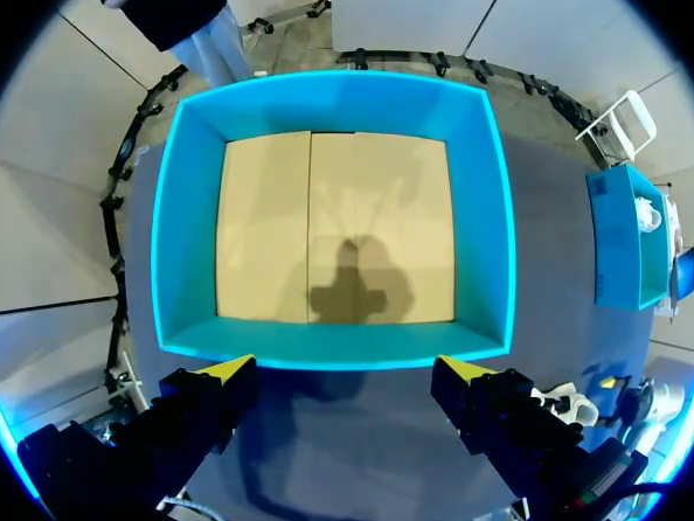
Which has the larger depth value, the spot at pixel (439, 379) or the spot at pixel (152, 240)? the spot at pixel (152, 240)
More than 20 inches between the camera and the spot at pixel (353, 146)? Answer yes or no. no
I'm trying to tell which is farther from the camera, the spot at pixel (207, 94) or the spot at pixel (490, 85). the spot at pixel (490, 85)
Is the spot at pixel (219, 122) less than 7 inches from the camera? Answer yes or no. no
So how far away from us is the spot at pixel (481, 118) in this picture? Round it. 9 inches
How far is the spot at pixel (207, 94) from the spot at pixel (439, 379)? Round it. 14 inches
